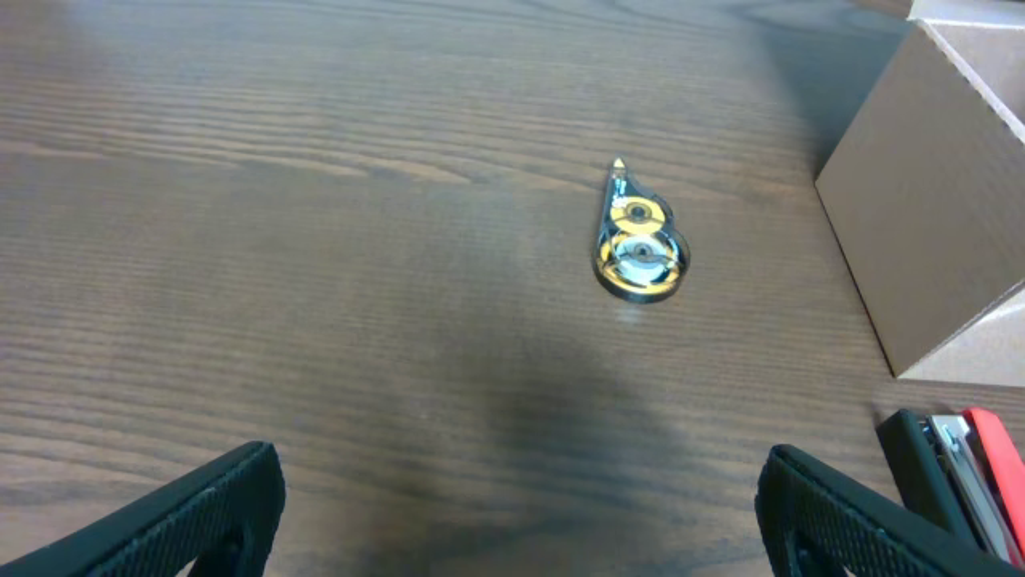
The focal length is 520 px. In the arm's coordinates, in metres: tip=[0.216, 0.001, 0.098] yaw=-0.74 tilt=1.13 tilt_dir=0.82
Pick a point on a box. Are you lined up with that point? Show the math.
Box: pixel (920, 183)
Going straight down, the gripper lands: below the image
Gap right in the image: about 0.181 m
Gap up in the image: about 0.148 m
Image right, in the arm's axes = (cos(yaw), sin(yaw)) = (cos(-0.74), sin(-0.74)) = (0.738, -0.674)
Image up, in the arm's axes = (-sin(yaw), cos(yaw)) = (0.674, 0.738)
Move = gap right * image right + gap up * image up = 0.181 * (0.738, -0.674) + 0.148 * (0.674, 0.738) = (0.233, -0.013) m
Goal = tip + move = (0.216, 0.001) + (0.233, -0.013) = (0.449, -0.012) m
Length of the move = sqrt(0.233^2 + (-0.013)^2) = 0.233 m
Lined up (within 0.02 m)? 0.233 >= 0.02, so no
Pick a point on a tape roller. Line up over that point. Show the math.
Tape roller: pixel (643, 254)
Going straight down, the gripper lands: below the image
Gap right in the image: about 0.067 m
Gap up in the image: about 0.142 m
Image right, in the arm's axes = (cos(yaw), sin(yaw)) = (cos(-0.74), sin(-0.74)) = (0.738, -0.674)
Image up, in the arm's axes = (-sin(yaw), cos(yaw)) = (0.674, 0.738)
Move = gap right * image right + gap up * image up = 0.067 * (0.738, -0.674) + 0.142 * (0.674, 0.738) = (0.145, 0.060) m
Goal = tip + move = (0.216, 0.001) + (0.145, 0.060) = (0.361, 0.061) m
Length of the move = sqrt(0.145^2 + 0.060^2) = 0.157 m
Already lined up (within 0.02 m)? 0.157 >= 0.02, so no
